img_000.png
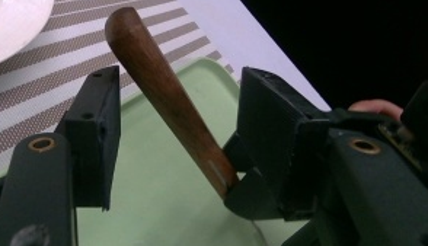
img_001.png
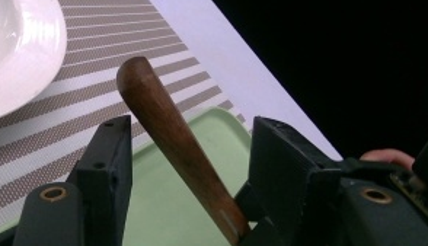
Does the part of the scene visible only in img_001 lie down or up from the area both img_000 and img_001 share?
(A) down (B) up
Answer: B
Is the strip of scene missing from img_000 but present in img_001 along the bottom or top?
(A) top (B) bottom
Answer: A
